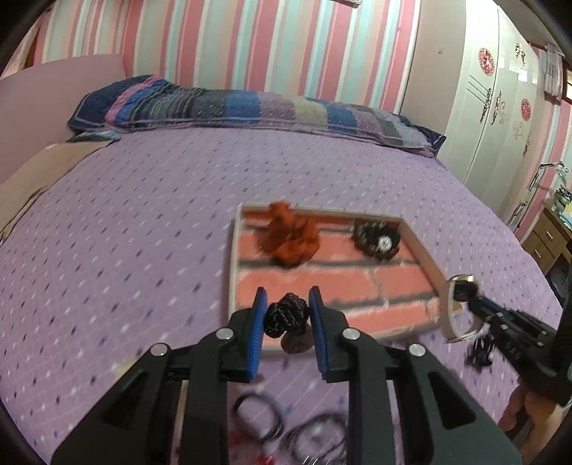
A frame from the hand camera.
Input: distance from camera to point [338, 417]? In metres, please. Roughly is fine.
Output: About 0.15 m.
Input: Quick one: depth of point [398, 309]? In metres, please. Roughly is fine.
Output: About 0.27 m.
Input: Compared with point [178, 153], is point [237, 182] farther from the camera? Reply YES or NO.
Output: NO.
Input: Point [462, 179] is how far from the camera? In metres, please. Roughly is fine.
Output: About 1.24 m.
Input: Say the depth of point [403, 310]. In metres, please. Roughly is fine.
Output: About 0.27 m.
Input: Compute the depth of point [219, 180] in camera coordinates. In metres, please. Roughly is fine.
Output: About 0.48 m.
